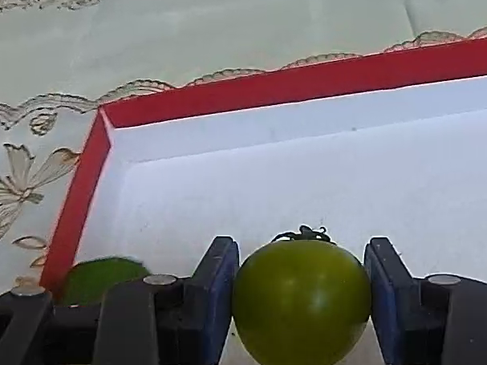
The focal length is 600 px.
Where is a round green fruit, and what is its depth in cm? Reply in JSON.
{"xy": [303, 300], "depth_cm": 12.3}
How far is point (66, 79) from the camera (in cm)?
34.6
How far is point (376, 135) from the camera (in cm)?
26.1
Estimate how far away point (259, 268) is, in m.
0.130
